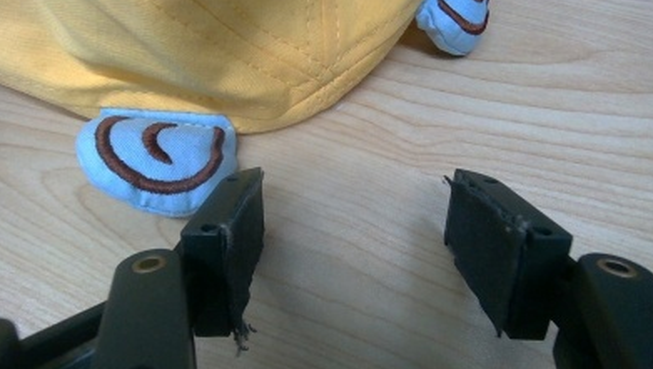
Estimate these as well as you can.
depth from camera for pixel 602,216
Give it in inches. Round it. 5
What distance separates pixel 620,221 from the camera? Give it in inches. Round it. 5
how far is pixel 416,276 from pixel 366,343 in real life
Give it in inches. Round it. 1
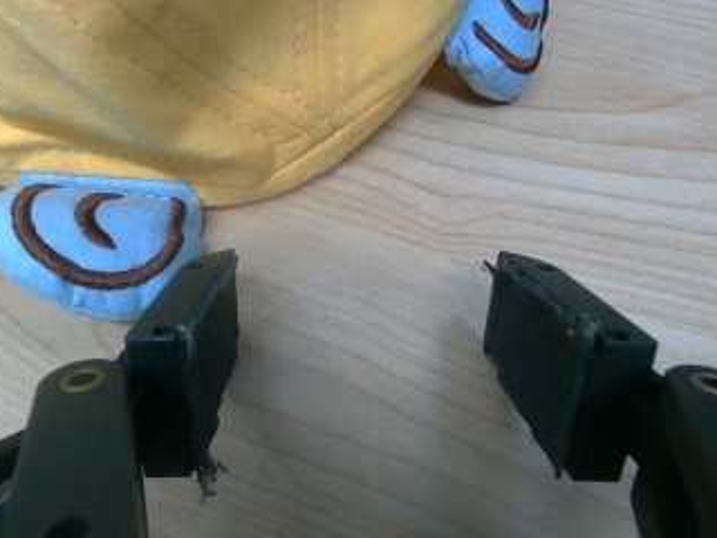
depth from camera for pixel 440,346
Give it in inches. Round it. 4
What distance separates pixel 525,23 from the camera? Give it in inches. Round it. 6
how far is pixel 525,23 from pixel 440,346 in real life
Give it in inches. Round it. 4
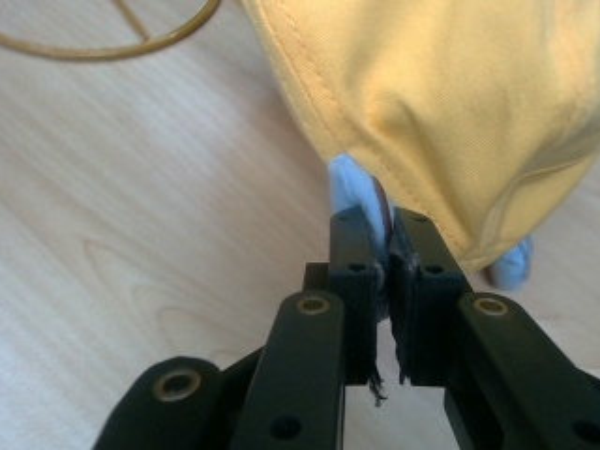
depth from camera for pixel 137,57
Give it in inches. Round it. 9
What distance separates pixel 40,351 from the camera? Give it in inches. Round it. 7
how far is pixel 40,351 from pixel 137,57 in real life
Give it in inches. Round it. 6
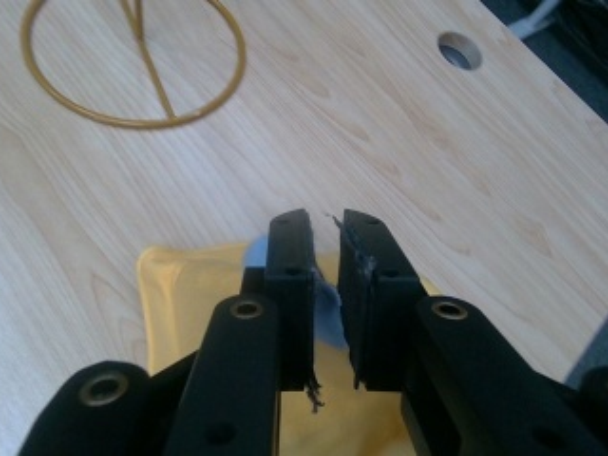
depth from camera for pixel 559,124
Give it in inches. Round it. 16
What distance separates pixel 394,217 from the camera? Give it in inches. Round it. 12
how far is pixel 394,217 from pixel 177,211 in real life
Give it in inches. Round it. 6
